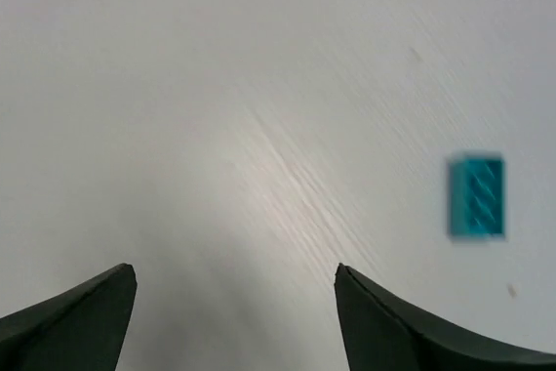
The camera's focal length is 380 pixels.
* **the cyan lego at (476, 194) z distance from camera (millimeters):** 293
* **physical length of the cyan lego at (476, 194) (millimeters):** 63
